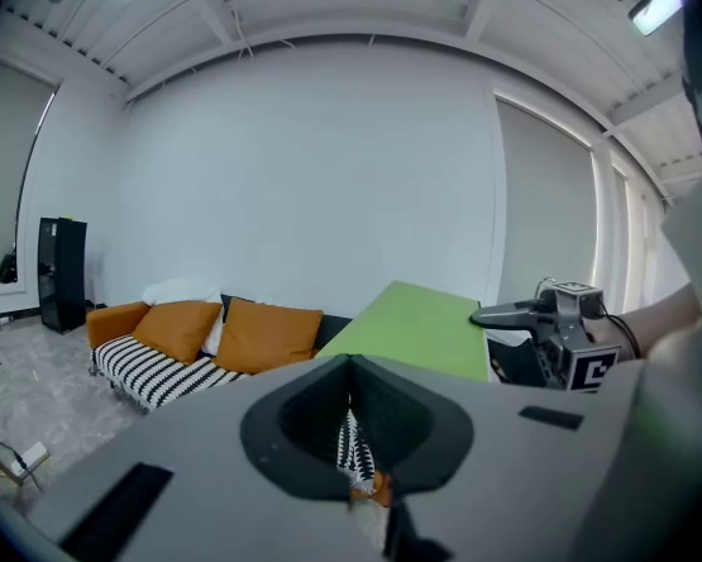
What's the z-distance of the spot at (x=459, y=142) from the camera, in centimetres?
about 91 cm

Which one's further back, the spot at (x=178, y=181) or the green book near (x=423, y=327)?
the spot at (x=178, y=181)

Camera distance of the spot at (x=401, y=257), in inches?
about 40 in

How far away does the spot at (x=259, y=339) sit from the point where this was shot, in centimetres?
about 85 cm

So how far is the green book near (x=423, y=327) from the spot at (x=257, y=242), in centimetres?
about 110 cm

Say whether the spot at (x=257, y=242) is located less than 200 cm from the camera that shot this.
yes

